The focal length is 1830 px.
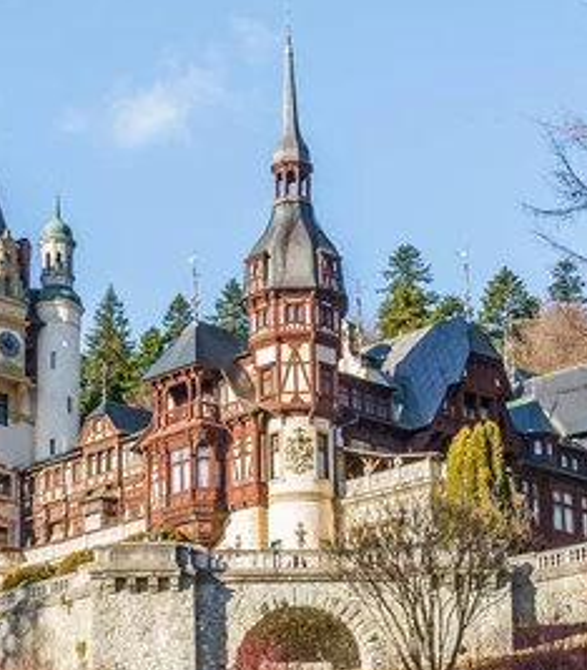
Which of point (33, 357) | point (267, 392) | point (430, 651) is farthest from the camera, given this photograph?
point (33, 357)

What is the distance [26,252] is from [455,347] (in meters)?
20.4

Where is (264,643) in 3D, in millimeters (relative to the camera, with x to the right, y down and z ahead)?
(-749, 7940, 47150)

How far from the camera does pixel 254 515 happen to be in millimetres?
56875

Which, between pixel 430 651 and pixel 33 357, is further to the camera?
pixel 33 357

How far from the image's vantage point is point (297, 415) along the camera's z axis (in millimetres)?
56653

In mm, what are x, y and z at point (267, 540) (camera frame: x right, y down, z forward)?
(-813, 6298, 56031)

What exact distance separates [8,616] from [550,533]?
702 inches

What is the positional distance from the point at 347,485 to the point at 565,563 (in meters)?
10.7

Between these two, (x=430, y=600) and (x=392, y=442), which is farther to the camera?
(x=392, y=442)

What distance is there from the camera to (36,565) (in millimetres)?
61060

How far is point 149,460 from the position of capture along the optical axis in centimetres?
6041

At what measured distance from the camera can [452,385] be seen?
5980 centimetres

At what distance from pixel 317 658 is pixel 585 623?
7002 millimetres

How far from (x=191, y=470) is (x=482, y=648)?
1537 centimetres

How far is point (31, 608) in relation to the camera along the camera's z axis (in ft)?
166

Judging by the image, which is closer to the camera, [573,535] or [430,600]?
[430,600]

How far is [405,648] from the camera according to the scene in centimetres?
4319

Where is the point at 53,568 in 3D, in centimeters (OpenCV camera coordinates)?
(-773, 753, 5875)

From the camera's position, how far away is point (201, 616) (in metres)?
47.1

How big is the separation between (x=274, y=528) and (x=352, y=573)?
1225 centimetres

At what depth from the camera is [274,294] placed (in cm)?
5792

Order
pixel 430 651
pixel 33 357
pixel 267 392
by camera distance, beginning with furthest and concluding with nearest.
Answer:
pixel 33 357 → pixel 267 392 → pixel 430 651
